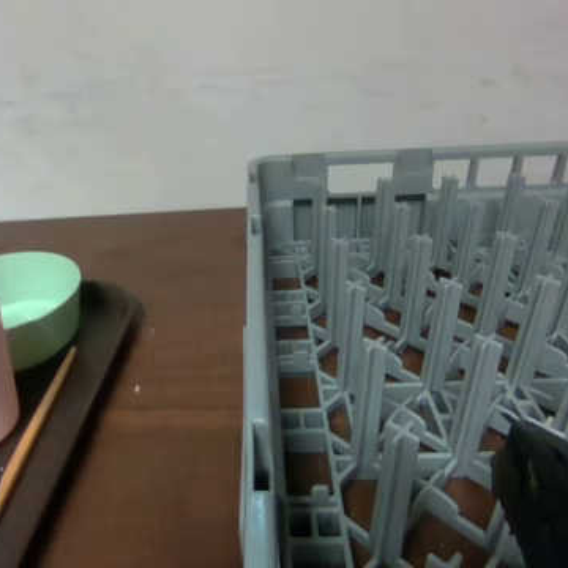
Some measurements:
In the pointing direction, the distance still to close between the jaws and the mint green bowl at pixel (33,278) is 0.323 m.
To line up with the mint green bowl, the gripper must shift left.
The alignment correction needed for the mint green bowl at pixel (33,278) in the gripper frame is 0.176 m to the left and 0.106 m down.
